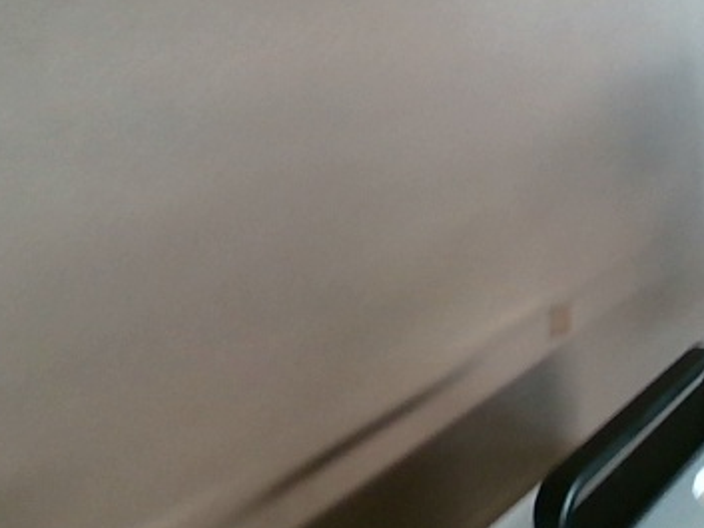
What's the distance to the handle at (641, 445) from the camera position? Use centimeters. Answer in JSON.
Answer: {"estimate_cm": 34.1}
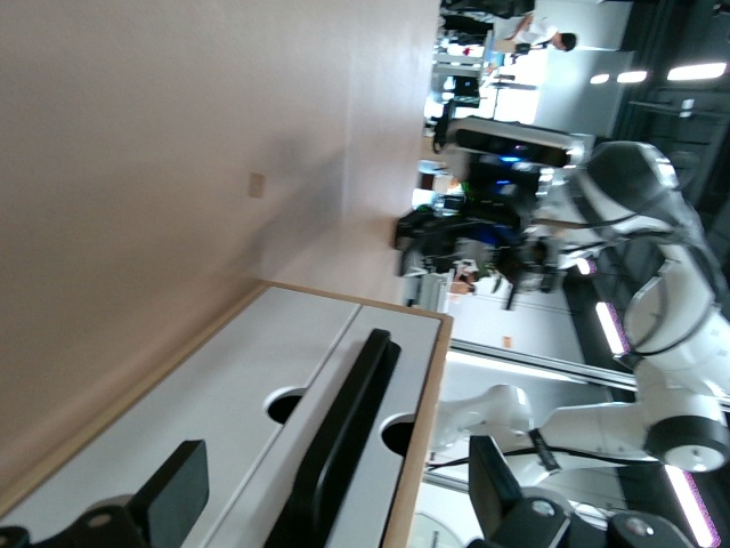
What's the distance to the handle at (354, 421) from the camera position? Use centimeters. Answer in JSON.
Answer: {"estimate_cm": 27.8}
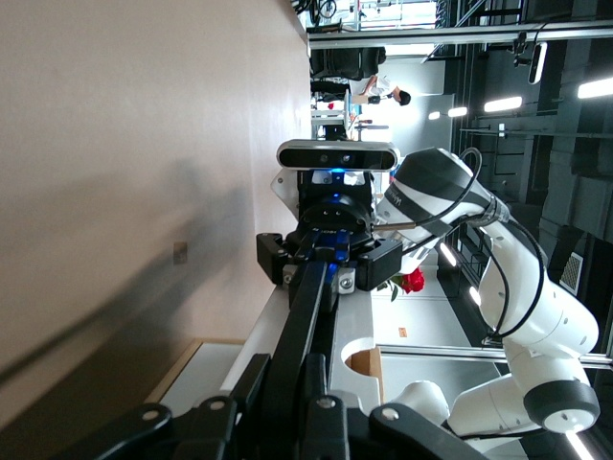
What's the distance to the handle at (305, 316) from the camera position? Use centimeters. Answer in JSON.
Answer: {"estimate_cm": 17.8}
